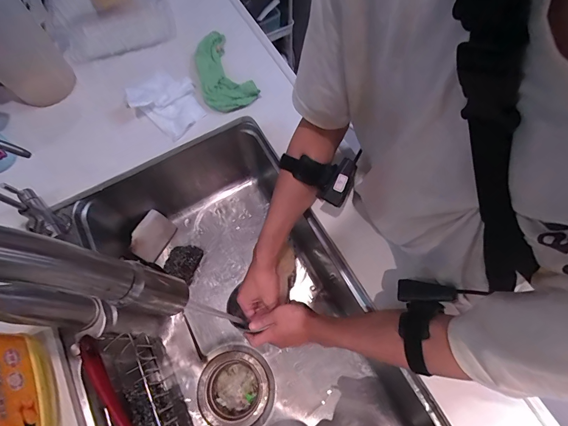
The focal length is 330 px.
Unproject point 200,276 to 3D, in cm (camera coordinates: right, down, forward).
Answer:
(-18.6, 13.9, 73.2)

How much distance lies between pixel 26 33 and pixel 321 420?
2.960 feet

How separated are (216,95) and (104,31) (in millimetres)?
293

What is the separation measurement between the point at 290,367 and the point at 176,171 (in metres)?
0.450

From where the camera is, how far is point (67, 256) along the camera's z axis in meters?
0.191

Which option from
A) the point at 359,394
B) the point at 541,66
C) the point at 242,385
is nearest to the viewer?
the point at 541,66

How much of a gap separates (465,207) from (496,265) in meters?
0.116

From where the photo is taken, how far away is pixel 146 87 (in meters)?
0.635

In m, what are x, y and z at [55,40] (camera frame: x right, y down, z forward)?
(-0.496, -0.373, 0.718)

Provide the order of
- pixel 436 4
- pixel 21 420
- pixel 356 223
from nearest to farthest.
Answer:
pixel 436 4
pixel 21 420
pixel 356 223

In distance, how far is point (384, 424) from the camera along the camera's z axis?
605mm

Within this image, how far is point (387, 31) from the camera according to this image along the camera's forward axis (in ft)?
0.861

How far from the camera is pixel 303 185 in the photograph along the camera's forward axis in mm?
504

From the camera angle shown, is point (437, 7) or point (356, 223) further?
point (356, 223)

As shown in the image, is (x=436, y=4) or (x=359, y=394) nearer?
(x=436, y=4)

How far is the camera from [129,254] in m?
0.679

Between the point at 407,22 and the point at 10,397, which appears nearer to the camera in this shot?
the point at 407,22

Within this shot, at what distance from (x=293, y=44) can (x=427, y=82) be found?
1.616 meters

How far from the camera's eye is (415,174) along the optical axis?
33.0 cm

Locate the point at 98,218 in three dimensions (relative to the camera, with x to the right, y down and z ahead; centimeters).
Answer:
(-36.3, 1.1, 64.7)

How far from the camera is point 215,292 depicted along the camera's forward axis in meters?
0.720

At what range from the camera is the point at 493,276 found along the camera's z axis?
0.401 m

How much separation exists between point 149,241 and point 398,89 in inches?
23.48
